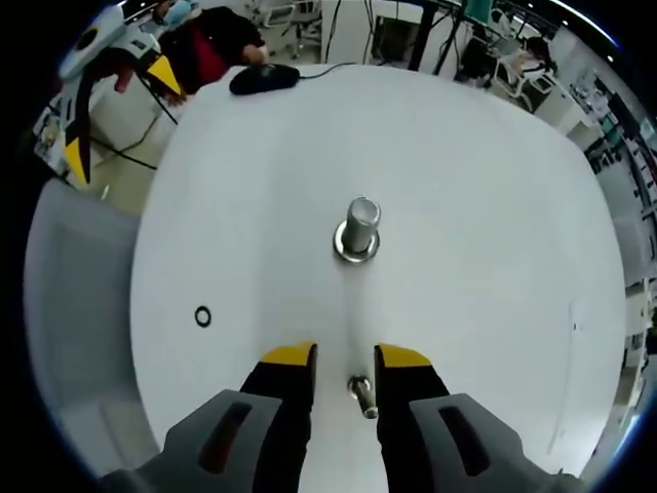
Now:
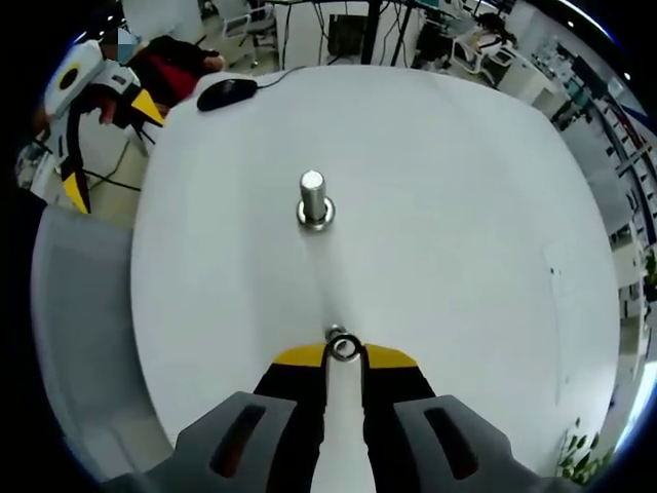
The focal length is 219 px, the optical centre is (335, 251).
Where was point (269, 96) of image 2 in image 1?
[311, 89]
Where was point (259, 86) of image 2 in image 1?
[301, 76]
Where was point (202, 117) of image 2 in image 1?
[235, 101]
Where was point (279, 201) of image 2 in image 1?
[313, 217]
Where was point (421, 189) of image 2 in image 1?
[468, 226]
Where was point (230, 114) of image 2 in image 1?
[265, 103]
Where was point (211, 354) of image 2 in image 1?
[215, 375]
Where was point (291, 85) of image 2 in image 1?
[335, 81]
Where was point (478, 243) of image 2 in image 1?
[513, 293]
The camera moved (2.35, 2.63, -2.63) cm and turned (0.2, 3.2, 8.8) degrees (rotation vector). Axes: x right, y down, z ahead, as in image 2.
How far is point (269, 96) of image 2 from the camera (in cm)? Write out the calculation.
In image 1: (311, 89)
Lens distortion: too large to triangulate
Estimated depth ≈ 27.5 cm
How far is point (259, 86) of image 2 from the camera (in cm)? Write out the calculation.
In image 1: (301, 76)
Lens distortion: too large to triangulate
Estimated depth ≈ 27.9 cm
